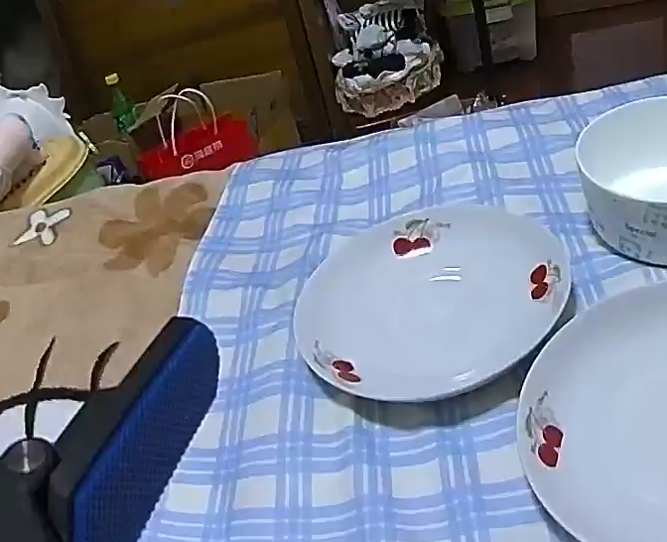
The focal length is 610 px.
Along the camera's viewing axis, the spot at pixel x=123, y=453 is 8.2 centimeters out.
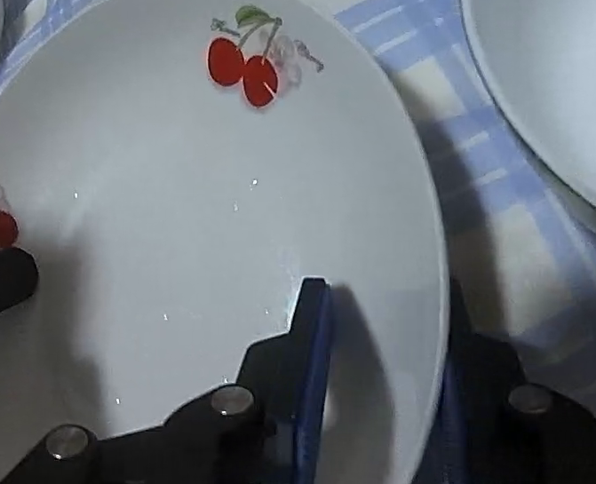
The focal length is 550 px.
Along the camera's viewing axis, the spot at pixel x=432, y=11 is 14.4 centimeters out.
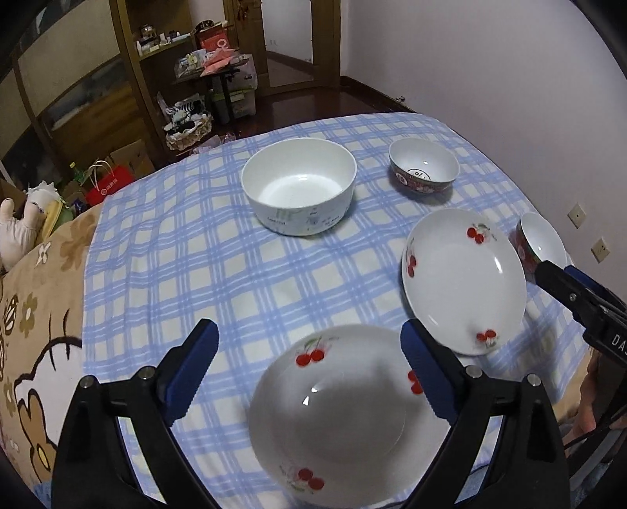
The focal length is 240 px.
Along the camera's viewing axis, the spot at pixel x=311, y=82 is 172.0 centimeters out.
